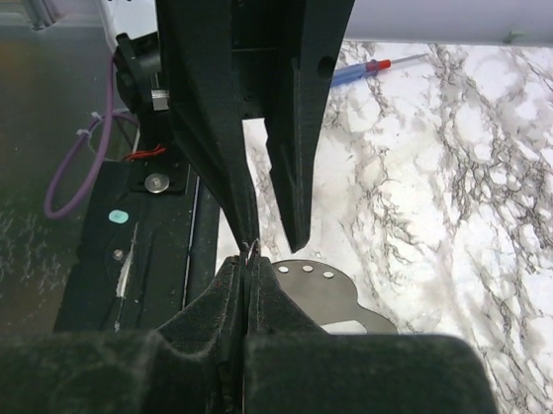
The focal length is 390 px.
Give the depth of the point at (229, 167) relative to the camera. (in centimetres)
About 15.7 cm.
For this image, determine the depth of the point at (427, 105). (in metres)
About 0.584 m.
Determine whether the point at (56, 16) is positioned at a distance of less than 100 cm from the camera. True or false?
True.
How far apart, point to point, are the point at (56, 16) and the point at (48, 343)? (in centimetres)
About 80.6 cm.
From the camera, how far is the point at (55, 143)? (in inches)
About 20.0 in.
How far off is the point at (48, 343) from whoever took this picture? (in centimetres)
About 3.2 cm.
